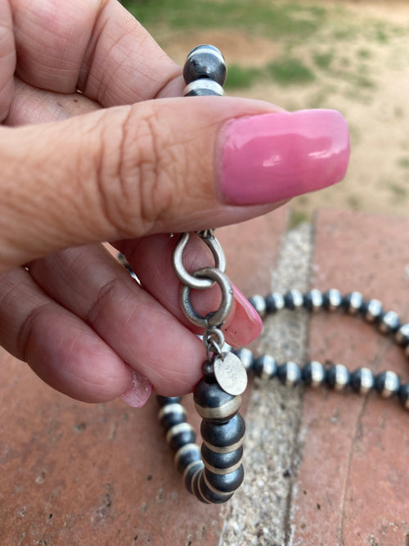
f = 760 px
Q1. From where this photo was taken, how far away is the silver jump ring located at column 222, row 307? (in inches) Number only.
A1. 5.1

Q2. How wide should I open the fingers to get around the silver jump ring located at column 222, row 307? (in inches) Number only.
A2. 0.4

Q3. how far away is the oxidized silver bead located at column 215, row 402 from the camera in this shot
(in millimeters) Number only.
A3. 128

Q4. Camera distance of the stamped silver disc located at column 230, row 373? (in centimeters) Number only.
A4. 13.1

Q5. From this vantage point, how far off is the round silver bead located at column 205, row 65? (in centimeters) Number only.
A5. 13.7

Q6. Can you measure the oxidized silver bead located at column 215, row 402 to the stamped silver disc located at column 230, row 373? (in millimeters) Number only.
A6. 6

